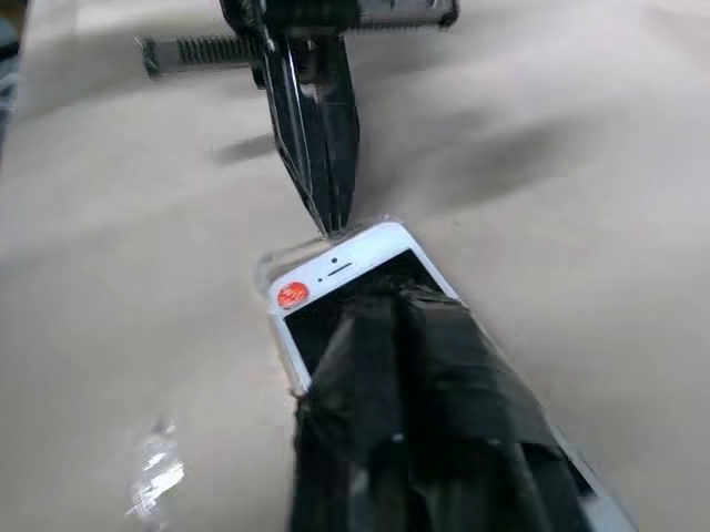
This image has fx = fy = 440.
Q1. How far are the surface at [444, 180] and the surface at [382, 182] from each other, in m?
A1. 0.027m.

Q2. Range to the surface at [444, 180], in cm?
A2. 18.8cm.

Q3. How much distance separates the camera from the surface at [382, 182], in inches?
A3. 7.5in.

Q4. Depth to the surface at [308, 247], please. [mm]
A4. 172mm.

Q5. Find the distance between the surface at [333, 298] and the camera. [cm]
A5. 15.5cm.

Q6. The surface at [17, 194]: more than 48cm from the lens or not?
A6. No.

